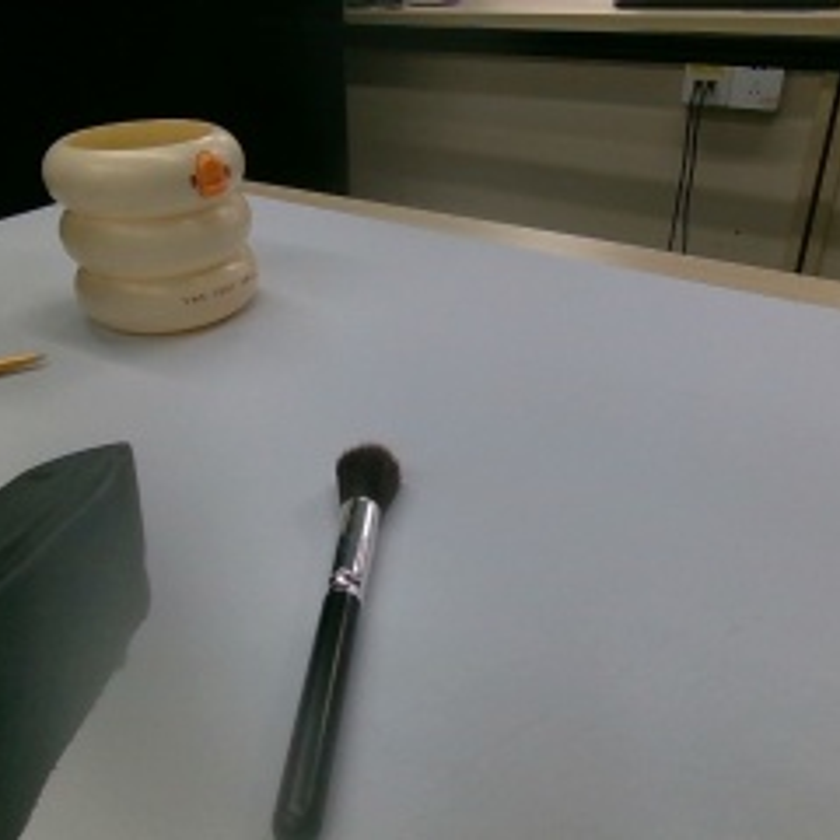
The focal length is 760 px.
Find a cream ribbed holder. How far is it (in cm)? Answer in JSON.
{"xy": [145, 176], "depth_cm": 37.1}
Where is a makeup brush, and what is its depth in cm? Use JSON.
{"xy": [365, 463], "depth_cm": 28.3}
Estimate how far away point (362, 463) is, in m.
0.284
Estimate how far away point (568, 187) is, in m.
1.606
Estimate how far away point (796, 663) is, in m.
0.221
